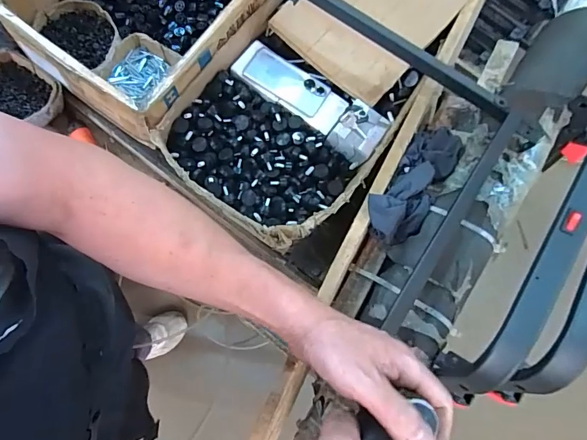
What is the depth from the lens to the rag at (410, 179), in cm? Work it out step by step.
Edges: (455, 134), (376, 236)
Real size parallel to the image plane ≈ 20.6 cm
Size in the image = √((455 − 376)² + (236 − 134)²) = 129 px
Focal length ≈ 420 px
Distance from the camera = focal length × real size ÷ size in the image = 420 × 20.6 ÷ 129 = 67.1 cm
